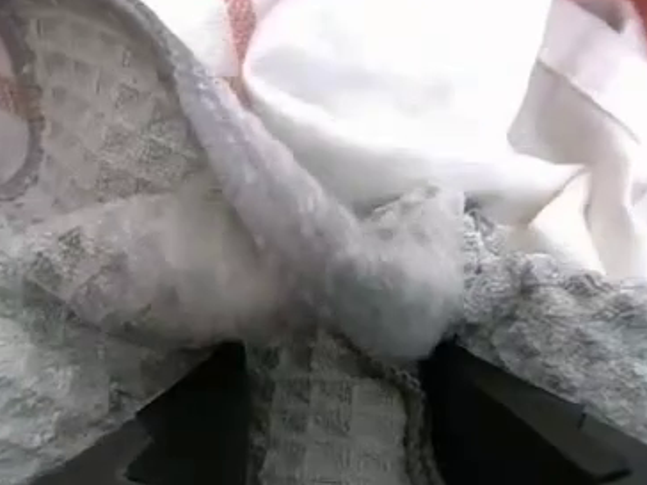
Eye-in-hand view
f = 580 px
How far back from the lens is the pale grey waffle towel at pixel 66,286, in centimetres?
8.8
Give me the range from the camera to the spot at 66,190. Give it in centimetres.
9.9
Let me know the depth of the spot at 454,79. Give it in centimetres.
10.7
